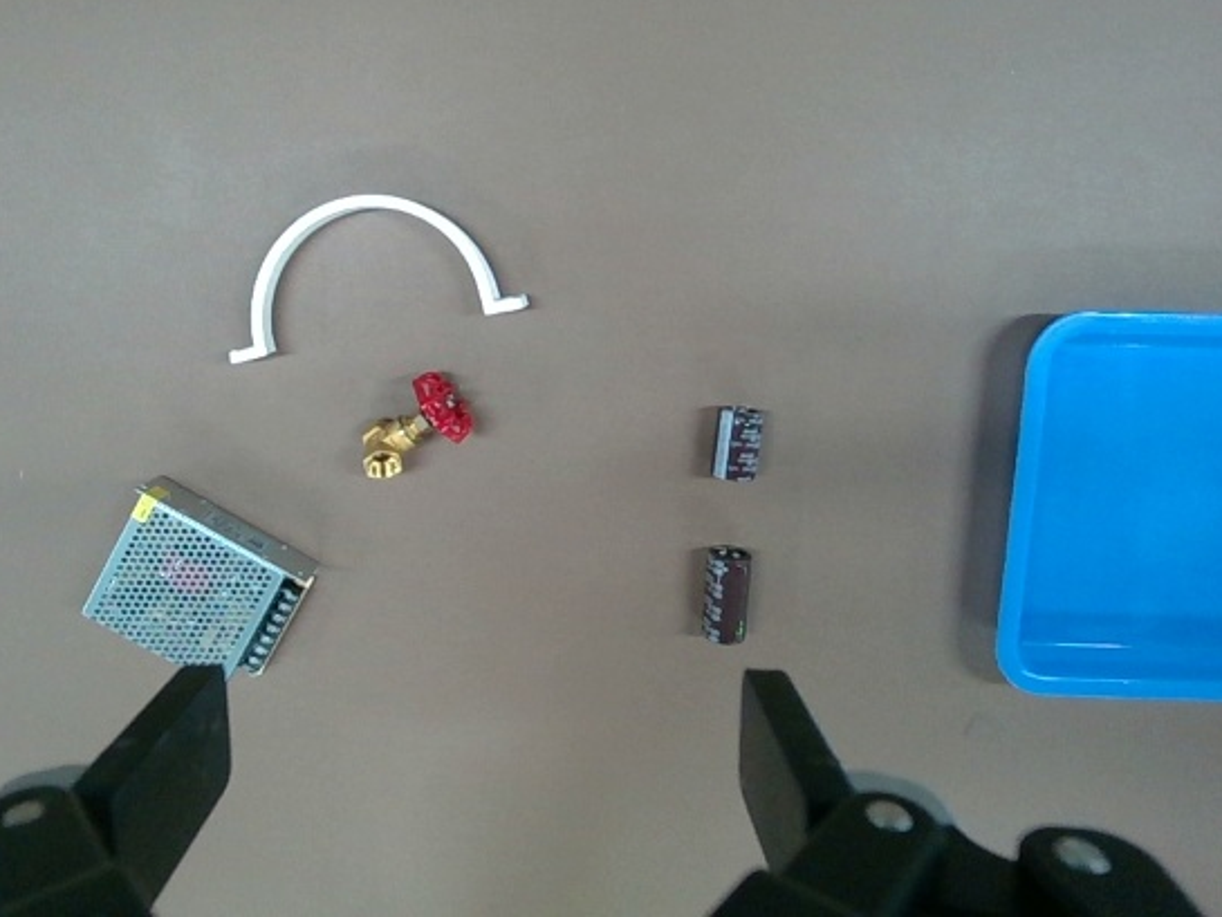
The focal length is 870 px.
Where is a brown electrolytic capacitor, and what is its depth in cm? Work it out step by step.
Location: (727, 563)
Edges: (723, 642), (729, 548)
Span in pixels = sqrt((729 - 723)^2 + (642 - 548)^2) = 94 px
Physical span ≈ 6.5 cm
Distance from the camera = focal length * physical span / span in pixels = 870 * 6.5 / 94 = 60.2 cm
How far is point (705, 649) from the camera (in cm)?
62.5
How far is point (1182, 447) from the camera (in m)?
0.595
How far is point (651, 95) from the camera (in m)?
0.569
